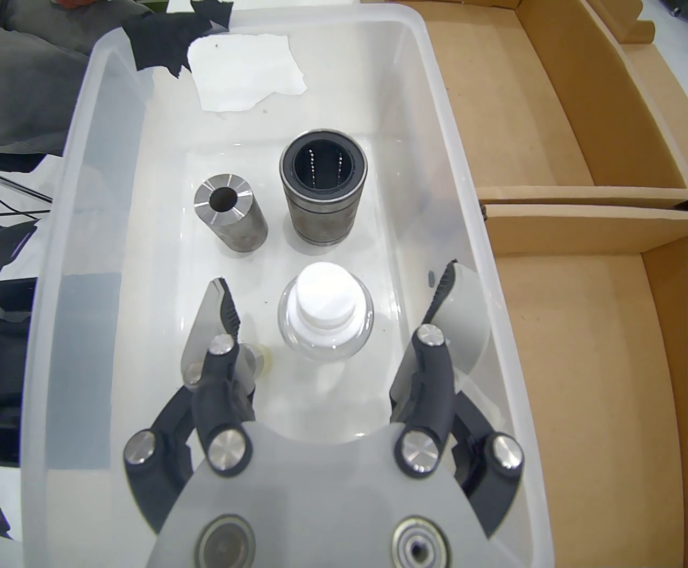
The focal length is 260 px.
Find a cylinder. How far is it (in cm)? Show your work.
Position in the image: (226, 204)
Edges: (205, 181), (264, 241)
Span in the image = sqrt((264 - 205)**2 + (241 - 181)**2) = 84 px
True span ~ 5.8 cm
Distance from the camera = focal length * true span / span in the image = 260 * 5.8 / 84 = 18.0 cm
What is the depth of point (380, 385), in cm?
18.8
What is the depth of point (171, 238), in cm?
20.9
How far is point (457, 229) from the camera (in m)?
0.122
